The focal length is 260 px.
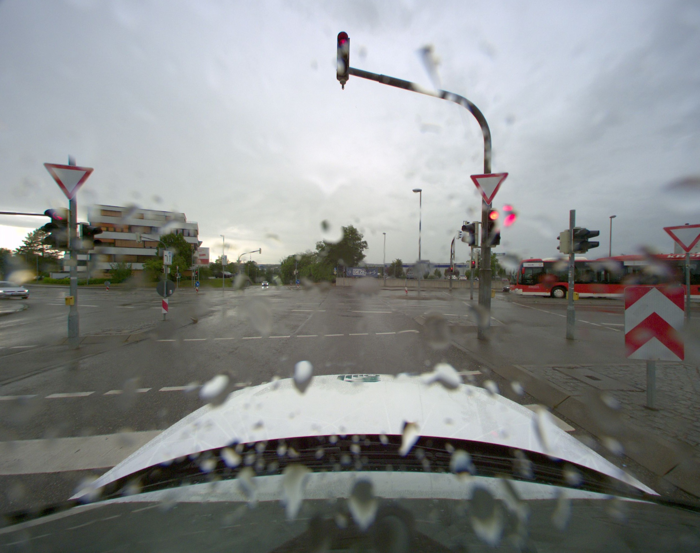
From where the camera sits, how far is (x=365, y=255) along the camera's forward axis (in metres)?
48.8

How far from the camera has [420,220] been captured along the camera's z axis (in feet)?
64.9

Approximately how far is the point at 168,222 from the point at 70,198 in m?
65.6

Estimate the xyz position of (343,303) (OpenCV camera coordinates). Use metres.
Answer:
(-0.69, 1.66, 15.39)

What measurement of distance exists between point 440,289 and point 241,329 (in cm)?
2729

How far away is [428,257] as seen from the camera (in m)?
19.7

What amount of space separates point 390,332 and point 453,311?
5.80m

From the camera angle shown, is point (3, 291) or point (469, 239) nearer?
point (469, 239)

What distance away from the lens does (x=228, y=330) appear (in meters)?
7.82

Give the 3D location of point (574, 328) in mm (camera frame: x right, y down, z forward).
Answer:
(2494, 597, 2978)

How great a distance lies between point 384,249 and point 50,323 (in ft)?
111

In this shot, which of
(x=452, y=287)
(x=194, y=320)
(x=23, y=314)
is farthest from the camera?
(x=452, y=287)

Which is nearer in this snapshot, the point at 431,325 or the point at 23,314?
the point at 431,325

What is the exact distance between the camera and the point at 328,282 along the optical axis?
186ft

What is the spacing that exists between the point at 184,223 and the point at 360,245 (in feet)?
140

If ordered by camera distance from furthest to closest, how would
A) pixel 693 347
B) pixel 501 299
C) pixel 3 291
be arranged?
pixel 3 291 > pixel 501 299 > pixel 693 347

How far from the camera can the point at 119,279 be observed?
49516 mm

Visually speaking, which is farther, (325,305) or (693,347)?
(325,305)

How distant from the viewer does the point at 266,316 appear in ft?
34.5

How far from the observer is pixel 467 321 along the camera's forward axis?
26.2ft

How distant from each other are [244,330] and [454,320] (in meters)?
6.41

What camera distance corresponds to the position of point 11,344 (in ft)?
21.5

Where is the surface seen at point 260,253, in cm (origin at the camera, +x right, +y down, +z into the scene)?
(-1524, -347, 4220)
